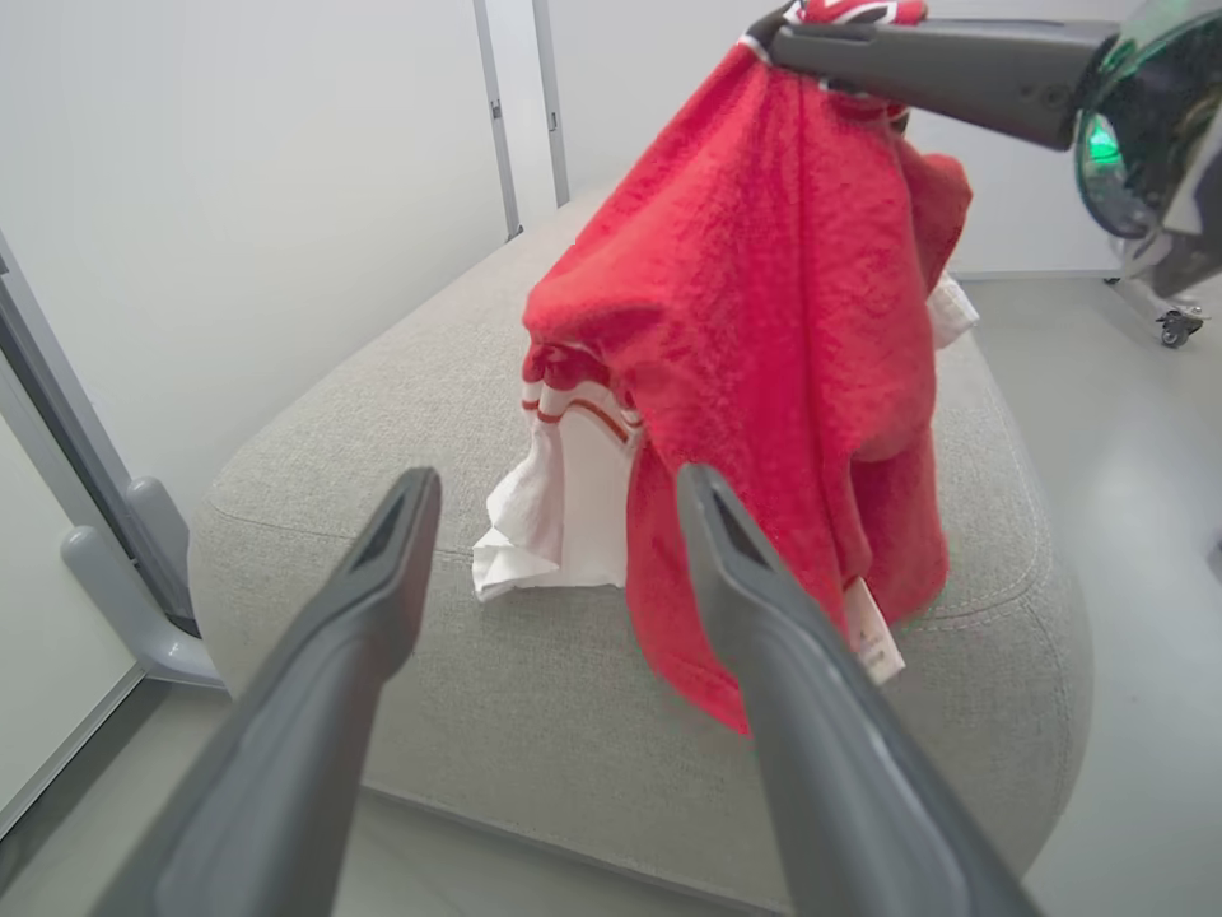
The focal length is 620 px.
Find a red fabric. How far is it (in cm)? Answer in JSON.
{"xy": [731, 297], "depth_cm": 17.4}
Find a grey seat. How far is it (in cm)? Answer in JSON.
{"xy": [539, 740], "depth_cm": 34.4}
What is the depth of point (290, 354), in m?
0.831
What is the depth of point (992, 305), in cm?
127.0
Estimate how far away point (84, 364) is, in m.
0.576
